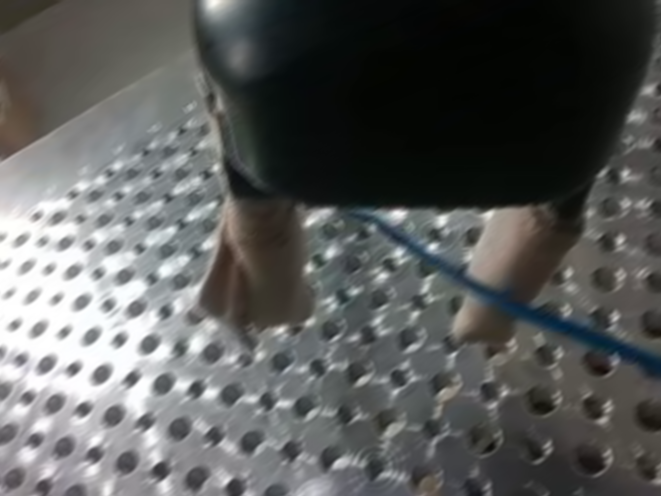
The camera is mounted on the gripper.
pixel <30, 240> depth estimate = 29.7 cm
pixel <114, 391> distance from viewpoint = 22.8 cm
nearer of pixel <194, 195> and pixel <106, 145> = pixel <194, 195>
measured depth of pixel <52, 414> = 23.1 cm
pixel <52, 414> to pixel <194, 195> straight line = 10.6 cm
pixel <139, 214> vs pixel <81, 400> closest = pixel <81, 400>
